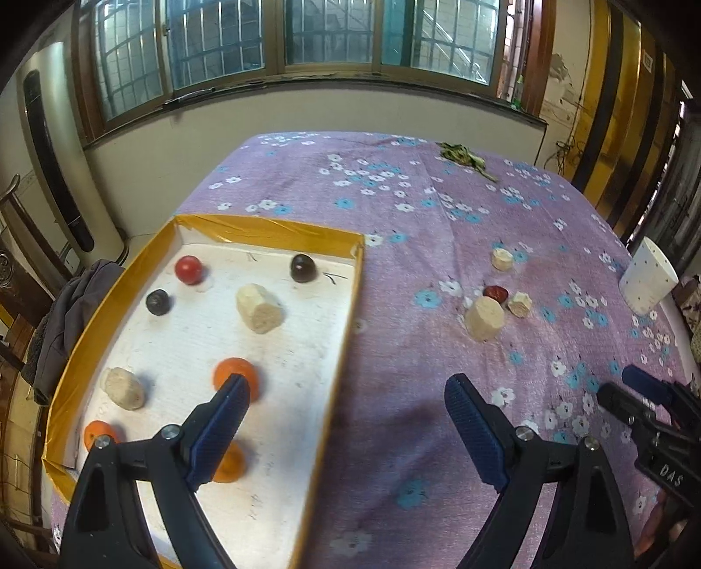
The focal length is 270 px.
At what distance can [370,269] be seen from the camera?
275 mm

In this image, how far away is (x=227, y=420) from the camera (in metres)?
0.09

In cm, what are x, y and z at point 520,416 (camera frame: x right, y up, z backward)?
(14.4, -9.5, -17.3)

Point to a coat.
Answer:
(66, 320)

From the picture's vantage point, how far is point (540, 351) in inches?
8.35

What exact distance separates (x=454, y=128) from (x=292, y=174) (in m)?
1.06

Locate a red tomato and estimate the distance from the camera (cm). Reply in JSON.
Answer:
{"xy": [189, 269], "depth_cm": 23.4}

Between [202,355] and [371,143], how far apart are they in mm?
532

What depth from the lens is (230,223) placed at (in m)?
0.26

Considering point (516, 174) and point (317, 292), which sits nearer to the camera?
point (317, 292)

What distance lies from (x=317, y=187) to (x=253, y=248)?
6.46 inches

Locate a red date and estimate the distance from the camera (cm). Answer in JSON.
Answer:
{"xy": [496, 293], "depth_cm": 24.0}

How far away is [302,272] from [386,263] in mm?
90

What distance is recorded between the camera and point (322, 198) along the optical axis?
1.193 ft

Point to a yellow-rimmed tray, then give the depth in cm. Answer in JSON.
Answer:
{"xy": [342, 346], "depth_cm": 17.4}

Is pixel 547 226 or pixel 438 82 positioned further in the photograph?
pixel 438 82

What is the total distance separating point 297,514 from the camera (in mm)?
134

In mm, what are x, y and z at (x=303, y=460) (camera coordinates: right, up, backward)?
(-29, -108, -160)

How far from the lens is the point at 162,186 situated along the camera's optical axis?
1239 mm

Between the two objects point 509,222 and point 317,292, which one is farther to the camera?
point 509,222

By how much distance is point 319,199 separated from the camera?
36.0 centimetres
